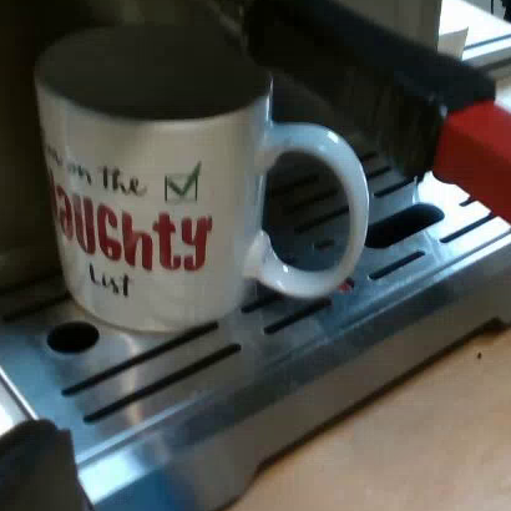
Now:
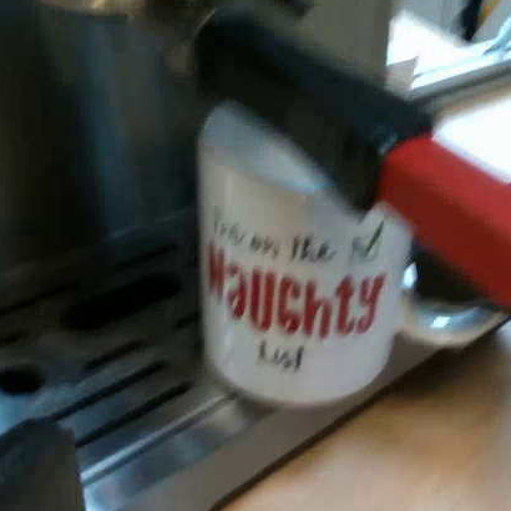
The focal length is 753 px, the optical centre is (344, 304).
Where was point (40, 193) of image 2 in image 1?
hidden
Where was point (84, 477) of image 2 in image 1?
[136, 433]
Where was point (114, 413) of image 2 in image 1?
[166, 371]
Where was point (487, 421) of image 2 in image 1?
out of view
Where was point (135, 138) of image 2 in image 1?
hidden
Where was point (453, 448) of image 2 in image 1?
[501, 417]
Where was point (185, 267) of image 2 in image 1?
hidden
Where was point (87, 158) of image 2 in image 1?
hidden
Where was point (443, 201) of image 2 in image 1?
[504, 163]
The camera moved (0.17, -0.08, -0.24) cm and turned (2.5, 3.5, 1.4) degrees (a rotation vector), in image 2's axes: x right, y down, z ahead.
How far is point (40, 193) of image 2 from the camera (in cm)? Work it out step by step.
Same point in image 1: hidden, so can't triangulate
Estimated depth ≈ 31.7 cm
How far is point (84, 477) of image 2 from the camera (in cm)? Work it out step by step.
Same point in image 1: (136, 433)
Lens distortion: small
Corrected for the turn = (136, 433) rotated by (-2.5, -3.5, -1.4) degrees = (87, 476)
Disparity in x = 87 - 84 = 3 px, too small to triangulate
Estimated depth ≈ 25.9 cm
